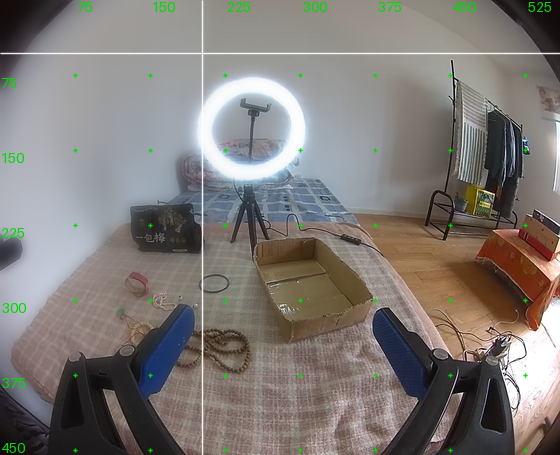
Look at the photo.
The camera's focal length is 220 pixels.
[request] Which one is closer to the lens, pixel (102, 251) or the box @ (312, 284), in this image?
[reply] the box @ (312, 284)
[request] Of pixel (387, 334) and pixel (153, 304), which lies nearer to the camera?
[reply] pixel (387, 334)
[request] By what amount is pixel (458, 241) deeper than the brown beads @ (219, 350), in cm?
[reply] 116.1 centimeters
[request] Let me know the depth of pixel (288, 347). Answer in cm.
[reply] 32.9 centimeters
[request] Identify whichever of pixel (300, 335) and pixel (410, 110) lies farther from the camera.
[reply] pixel (410, 110)
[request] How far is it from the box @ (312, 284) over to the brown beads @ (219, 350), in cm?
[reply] 25.0 centimeters
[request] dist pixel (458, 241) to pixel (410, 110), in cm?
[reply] 129.6 centimeters
